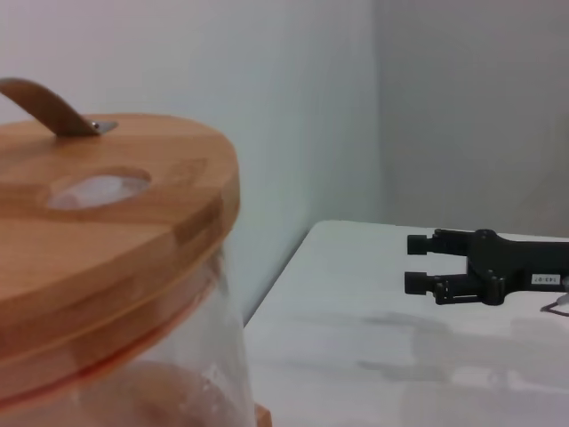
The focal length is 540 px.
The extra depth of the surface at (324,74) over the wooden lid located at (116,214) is 550mm.
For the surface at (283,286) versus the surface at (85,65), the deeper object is the surface at (283,286).
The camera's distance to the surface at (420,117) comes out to 872mm.
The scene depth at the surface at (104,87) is 330mm.
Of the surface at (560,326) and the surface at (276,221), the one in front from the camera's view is the surface at (560,326).
